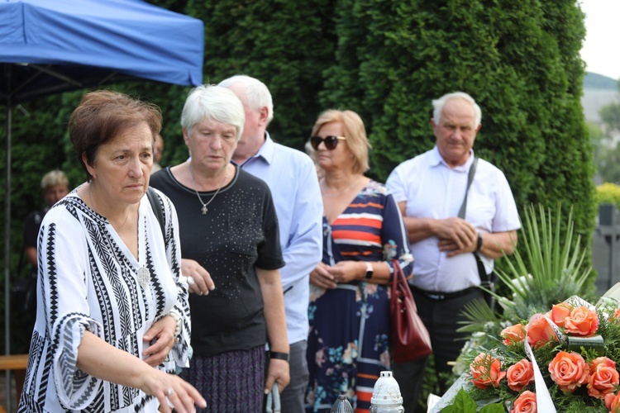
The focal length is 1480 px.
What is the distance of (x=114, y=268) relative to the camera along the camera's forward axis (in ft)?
14.1

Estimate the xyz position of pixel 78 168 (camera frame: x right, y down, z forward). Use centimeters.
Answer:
(-227, -38, 1449)

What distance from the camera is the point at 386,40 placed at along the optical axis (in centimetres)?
1058

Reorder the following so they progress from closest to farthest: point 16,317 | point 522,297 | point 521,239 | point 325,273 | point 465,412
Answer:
1. point 465,412
2. point 522,297
3. point 325,273
4. point 521,239
5. point 16,317

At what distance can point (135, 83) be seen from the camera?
47.6ft

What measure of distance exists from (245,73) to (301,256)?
5.52 meters

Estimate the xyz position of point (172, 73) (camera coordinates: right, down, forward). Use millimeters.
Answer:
(-825, -796, 8854)

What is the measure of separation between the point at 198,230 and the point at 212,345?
0.46 m

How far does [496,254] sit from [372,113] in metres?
2.39

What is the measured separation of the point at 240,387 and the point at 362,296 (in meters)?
2.24

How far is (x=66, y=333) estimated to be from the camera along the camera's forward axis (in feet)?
13.0

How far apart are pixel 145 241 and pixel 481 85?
623 centimetres

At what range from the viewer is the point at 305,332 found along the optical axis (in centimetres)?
710

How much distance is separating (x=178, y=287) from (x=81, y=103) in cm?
76

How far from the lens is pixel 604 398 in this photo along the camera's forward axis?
3.69 m

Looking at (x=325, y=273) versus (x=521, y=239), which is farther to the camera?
(x=521, y=239)

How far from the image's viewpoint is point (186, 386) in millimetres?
3831

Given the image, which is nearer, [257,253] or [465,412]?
[465,412]

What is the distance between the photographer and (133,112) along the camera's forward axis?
14.5 ft

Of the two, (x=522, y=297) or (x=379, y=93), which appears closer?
(x=522, y=297)

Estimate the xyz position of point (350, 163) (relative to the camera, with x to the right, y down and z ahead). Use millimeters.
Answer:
(237, -246, 8547)

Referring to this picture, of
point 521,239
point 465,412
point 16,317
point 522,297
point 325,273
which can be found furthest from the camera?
point 16,317

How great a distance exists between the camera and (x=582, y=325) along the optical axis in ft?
12.9
